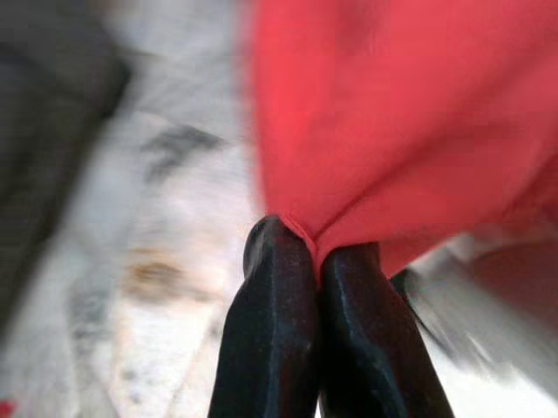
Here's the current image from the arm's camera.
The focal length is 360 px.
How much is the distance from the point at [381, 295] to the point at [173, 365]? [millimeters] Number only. 785
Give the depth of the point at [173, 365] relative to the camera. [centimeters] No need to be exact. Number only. 74
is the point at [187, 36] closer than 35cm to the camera No.
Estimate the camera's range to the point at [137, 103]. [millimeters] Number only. 883
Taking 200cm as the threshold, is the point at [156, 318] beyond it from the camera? No.
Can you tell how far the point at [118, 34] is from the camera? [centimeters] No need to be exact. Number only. 78
